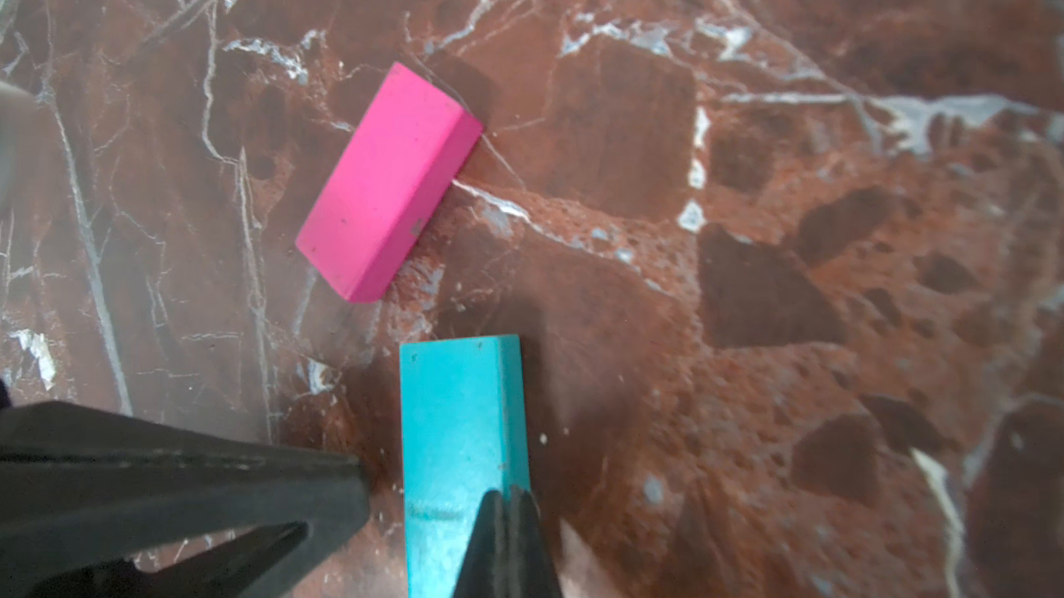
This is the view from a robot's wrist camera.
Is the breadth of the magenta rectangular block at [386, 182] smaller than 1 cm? No.
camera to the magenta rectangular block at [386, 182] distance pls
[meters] Roughly 0.123 m.
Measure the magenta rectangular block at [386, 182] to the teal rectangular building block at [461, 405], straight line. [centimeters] Roughly 6.0 cm.
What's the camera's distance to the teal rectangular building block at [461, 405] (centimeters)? Roughly 10.5 cm.
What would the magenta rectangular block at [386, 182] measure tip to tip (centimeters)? Roughly 6.0 cm.
